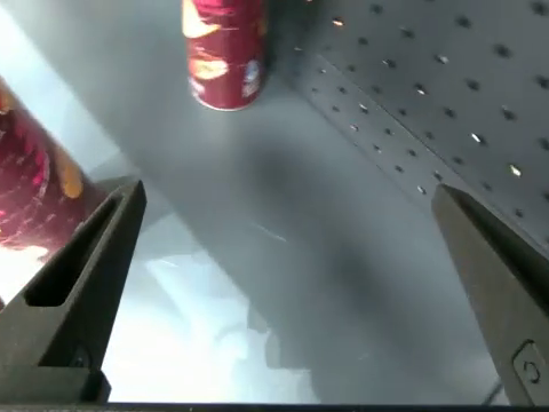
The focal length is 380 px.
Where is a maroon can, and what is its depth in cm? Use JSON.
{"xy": [224, 23], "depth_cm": 25.7}
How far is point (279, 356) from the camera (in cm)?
27.1
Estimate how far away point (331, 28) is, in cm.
27.1
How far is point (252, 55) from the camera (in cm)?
29.4
